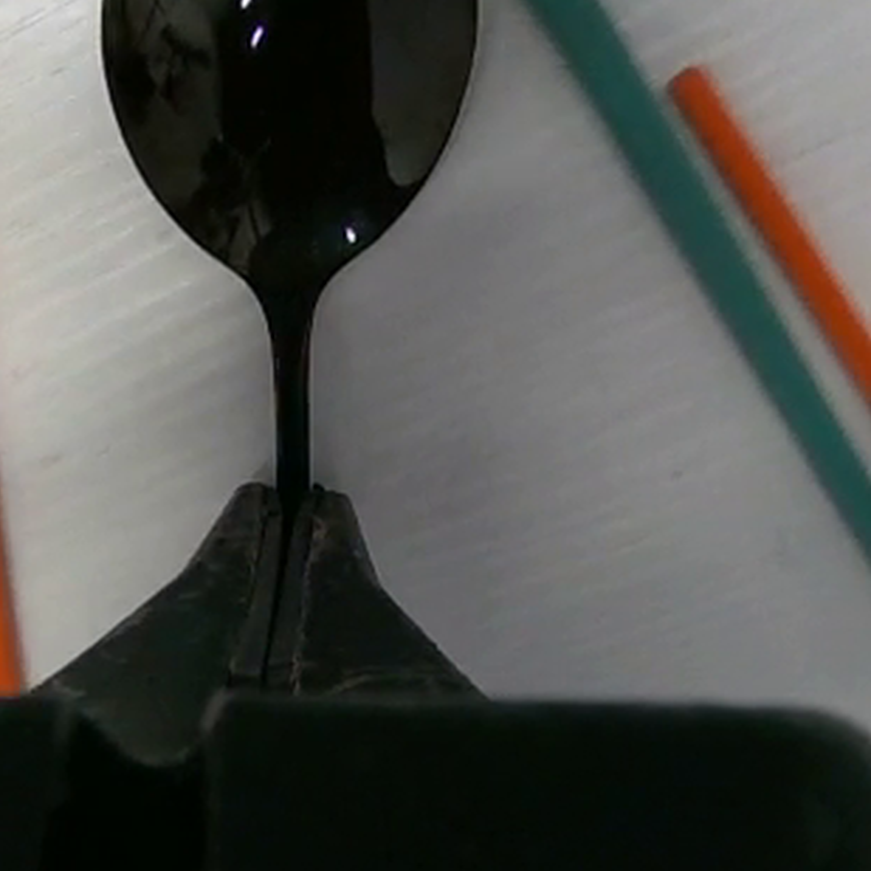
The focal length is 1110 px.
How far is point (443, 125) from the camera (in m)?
0.120
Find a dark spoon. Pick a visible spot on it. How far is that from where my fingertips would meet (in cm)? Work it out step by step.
Where the fingertips would meet: pixel (296, 515), depth ≈ 14.9 cm
Dark spoon: pixel (291, 46), depth ≈ 11.5 cm
Ahead = object depth - fingertip depth = 11.5 - 14.9 = -3.4 cm
Right of the fingertips ≈ 0.1 cm
Down from the fingertips ≈ -5.3 cm
Distance = sqrt(ahead^2 + right^2 + down^2) = sqrt((-3.4)^2 + 0.1^2 + (-5.3)^2) = 6.3 cm
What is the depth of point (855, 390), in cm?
14.3
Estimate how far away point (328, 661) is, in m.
0.087
